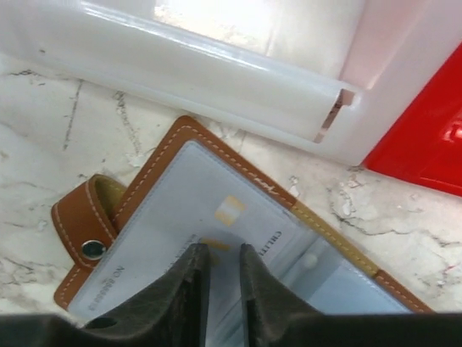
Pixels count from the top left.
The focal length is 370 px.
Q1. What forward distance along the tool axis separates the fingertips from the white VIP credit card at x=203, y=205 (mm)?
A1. 15 millimeters

